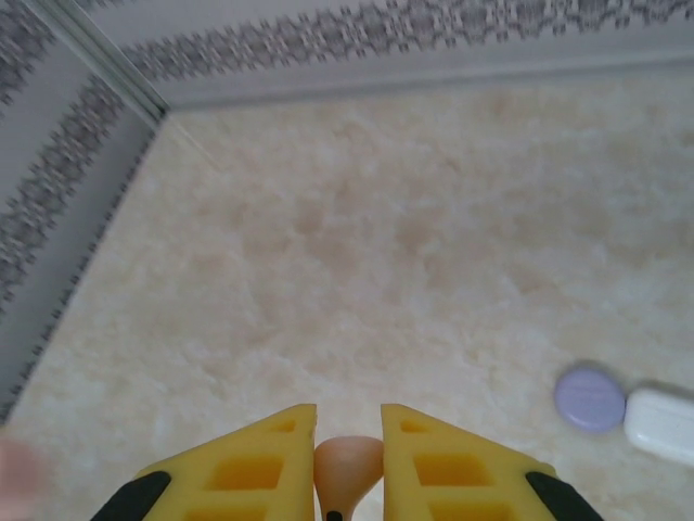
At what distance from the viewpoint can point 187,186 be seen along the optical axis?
637 millimetres

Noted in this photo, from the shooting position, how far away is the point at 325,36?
558 millimetres

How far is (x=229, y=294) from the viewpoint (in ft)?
1.700

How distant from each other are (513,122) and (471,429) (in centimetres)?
33.7

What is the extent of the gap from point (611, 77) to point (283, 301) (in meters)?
0.442

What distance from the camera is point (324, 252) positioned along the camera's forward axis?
0.496 meters

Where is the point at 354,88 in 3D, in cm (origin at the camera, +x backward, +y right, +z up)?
(-60.8, 1.0, 25.2)

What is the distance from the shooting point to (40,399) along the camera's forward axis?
551 mm

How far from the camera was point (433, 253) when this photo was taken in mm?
448

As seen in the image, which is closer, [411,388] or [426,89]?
[411,388]

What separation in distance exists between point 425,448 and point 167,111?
846 mm

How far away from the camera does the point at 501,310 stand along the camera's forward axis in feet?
1.305

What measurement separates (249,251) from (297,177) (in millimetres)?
116

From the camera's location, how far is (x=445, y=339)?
1.326ft

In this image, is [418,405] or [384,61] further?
[384,61]

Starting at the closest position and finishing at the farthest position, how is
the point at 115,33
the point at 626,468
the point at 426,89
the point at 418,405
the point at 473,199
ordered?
the point at 626,468 < the point at 418,405 < the point at 473,199 < the point at 426,89 < the point at 115,33

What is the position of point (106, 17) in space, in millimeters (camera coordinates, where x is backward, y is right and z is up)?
(-631, -360, 370)
